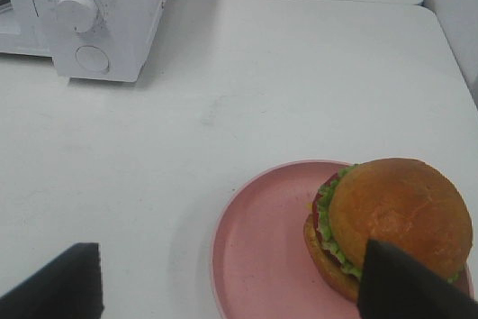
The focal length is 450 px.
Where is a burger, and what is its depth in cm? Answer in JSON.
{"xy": [392, 215], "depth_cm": 30.4}
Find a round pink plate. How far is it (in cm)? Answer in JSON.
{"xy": [262, 275], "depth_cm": 37.8}
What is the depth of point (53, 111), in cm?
51.1
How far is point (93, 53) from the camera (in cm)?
49.5
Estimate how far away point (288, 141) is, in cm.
49.1
